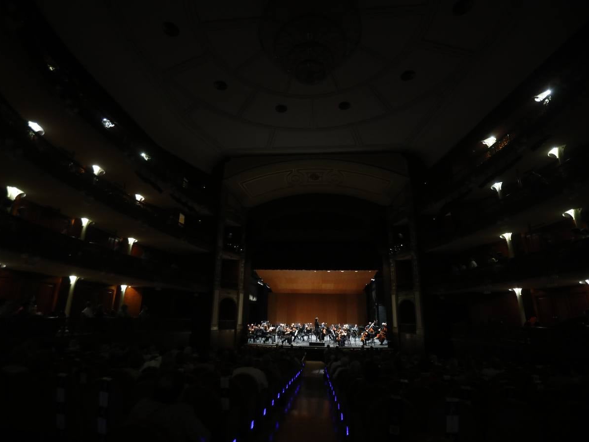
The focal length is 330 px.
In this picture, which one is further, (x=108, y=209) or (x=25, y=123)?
(x=108, y=209)

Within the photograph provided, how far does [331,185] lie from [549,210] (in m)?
12.4

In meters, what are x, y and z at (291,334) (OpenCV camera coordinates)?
(-0.20, 7.04, 20.51)

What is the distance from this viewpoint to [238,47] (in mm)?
11836

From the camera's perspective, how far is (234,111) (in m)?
15.3

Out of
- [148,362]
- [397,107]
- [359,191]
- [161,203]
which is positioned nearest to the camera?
[148,362]

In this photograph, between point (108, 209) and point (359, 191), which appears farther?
point (359, 191)

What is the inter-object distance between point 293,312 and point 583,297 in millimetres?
23981

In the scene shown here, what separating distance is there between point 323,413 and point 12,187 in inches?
503

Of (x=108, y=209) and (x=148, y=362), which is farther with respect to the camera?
(x=108, y=209)

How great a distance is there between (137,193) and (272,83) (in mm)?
9334

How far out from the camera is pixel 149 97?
1408 cm

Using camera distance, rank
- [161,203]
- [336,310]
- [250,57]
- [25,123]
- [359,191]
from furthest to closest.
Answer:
1. [336,310]
2. [359,191]
3. [161,203]
4. [250,57]
5. [25,123]

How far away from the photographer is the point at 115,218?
14.5 m

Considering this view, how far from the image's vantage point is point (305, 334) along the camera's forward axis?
76.0ft

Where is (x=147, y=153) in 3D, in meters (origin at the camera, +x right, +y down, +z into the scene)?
(-6.95, -3.18, 15.41)

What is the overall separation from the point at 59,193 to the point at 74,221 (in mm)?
3247

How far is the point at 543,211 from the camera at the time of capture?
487 inches

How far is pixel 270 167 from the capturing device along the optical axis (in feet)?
65.4

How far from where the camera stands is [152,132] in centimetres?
1663

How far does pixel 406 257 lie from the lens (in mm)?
19896

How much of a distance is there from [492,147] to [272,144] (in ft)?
34.8

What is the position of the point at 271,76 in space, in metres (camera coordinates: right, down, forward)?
(-0.92, -5.79, 13.20)
